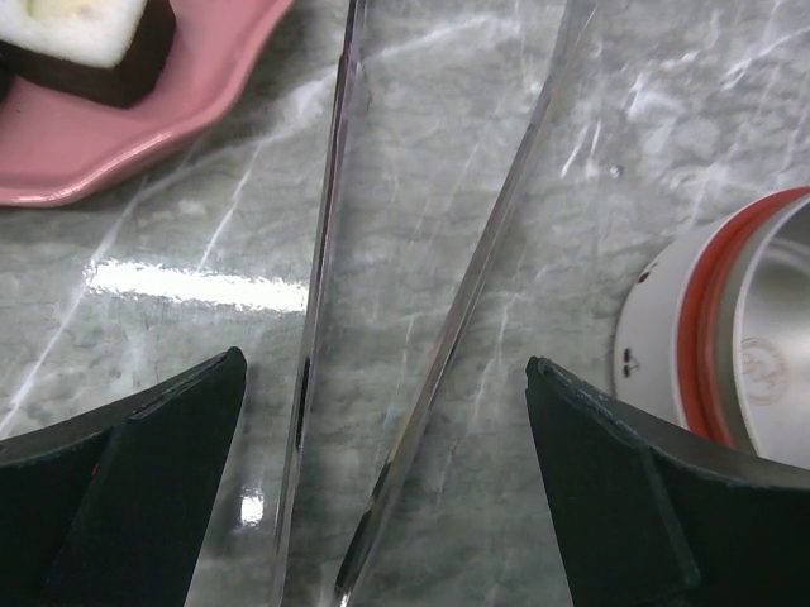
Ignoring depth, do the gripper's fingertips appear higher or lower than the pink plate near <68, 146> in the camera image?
In the camera image, the gripper's fingertips appear lower than the pink plate near <68, 146>.

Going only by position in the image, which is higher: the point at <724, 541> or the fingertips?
The fingertips are higher in the image.

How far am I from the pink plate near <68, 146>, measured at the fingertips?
0.121m in a straight line.

